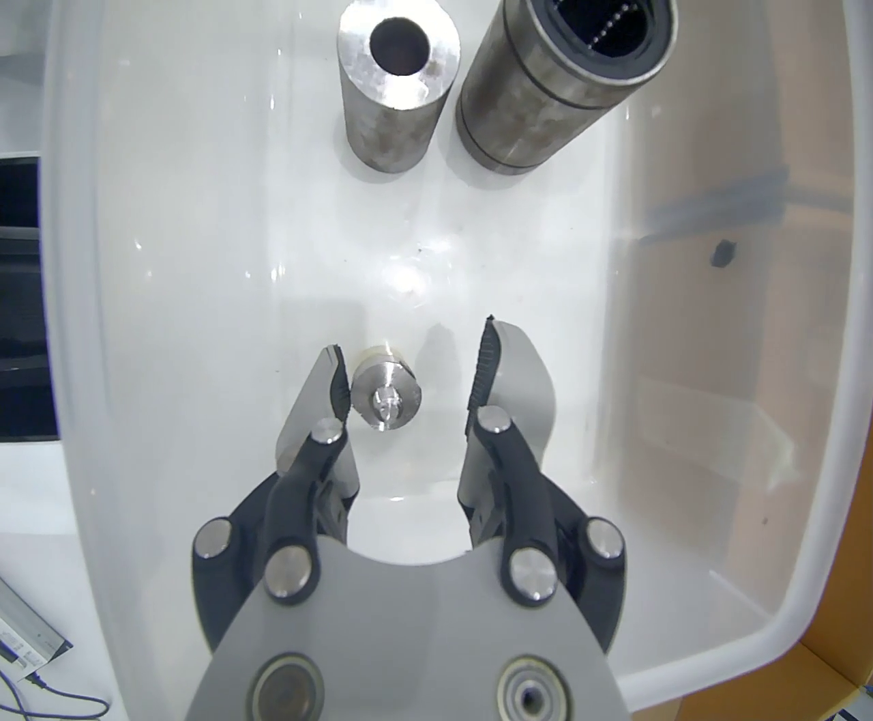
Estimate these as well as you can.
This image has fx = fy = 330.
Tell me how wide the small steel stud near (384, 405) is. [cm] 2.7
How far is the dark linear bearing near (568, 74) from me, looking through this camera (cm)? 8.4
